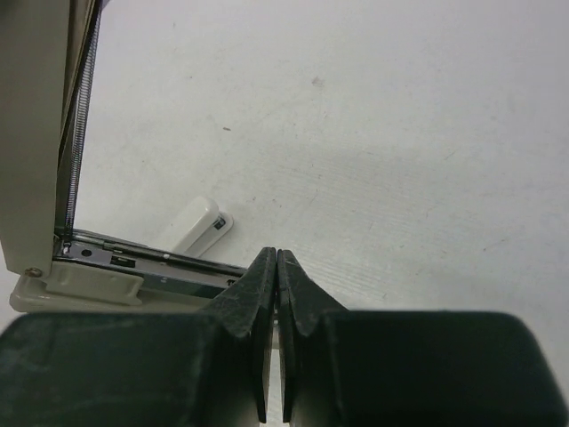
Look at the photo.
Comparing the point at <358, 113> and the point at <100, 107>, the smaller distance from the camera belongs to the point at <358, 113>.
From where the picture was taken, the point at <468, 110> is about 368 millimeters away.
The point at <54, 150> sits 125 millimeters from the camera.
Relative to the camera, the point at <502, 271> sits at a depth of 300 millimeters.
